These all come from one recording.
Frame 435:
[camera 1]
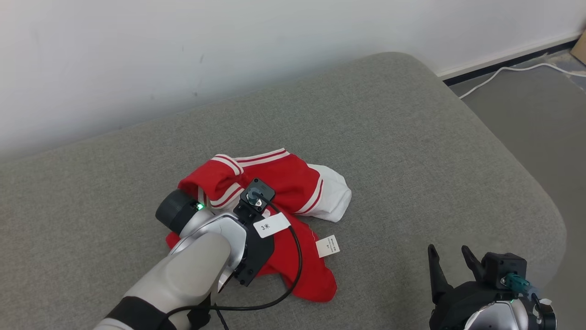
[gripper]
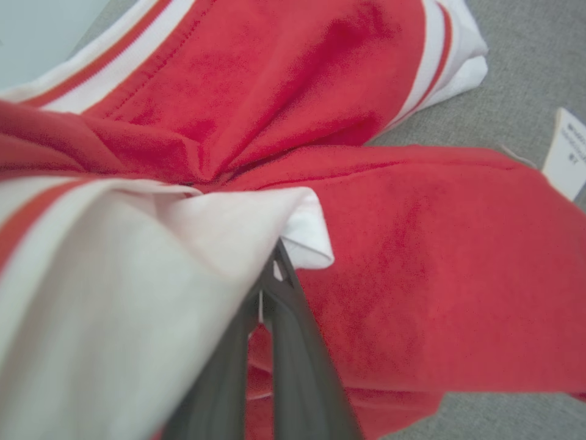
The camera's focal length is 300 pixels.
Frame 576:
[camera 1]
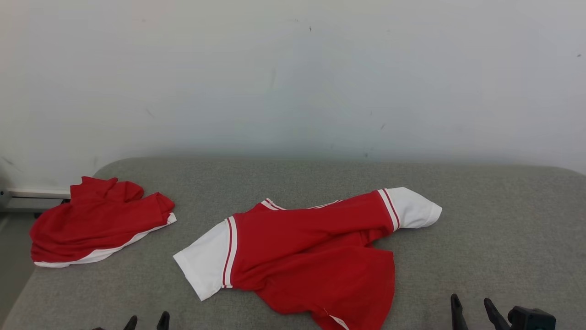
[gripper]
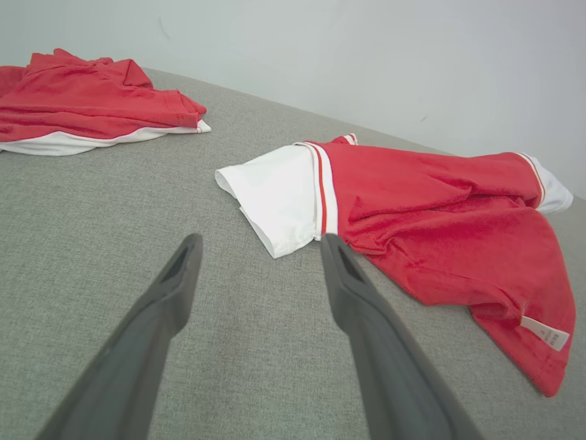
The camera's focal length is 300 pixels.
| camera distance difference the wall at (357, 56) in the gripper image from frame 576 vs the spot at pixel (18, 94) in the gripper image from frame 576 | 12.4 inches |
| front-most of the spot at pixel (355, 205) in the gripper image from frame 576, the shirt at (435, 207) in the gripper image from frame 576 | The spot at pixel (355, 205) in the gripper image from frame 576 |
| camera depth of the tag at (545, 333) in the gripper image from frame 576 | 9.8 inches |
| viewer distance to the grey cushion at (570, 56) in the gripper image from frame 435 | 6.5 inches |
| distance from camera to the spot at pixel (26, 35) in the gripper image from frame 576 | 20.1 inches |
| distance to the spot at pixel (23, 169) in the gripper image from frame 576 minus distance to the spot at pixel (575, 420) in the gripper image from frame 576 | -1.4 inches |
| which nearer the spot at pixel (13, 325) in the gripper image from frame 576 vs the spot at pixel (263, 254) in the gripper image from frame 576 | The spot at pixel (13, 325) in the gripper image from frame 576 |
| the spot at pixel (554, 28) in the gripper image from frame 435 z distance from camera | 6.7 inches |
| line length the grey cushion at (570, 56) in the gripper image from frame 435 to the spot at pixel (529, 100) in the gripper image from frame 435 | 1.5 inches |
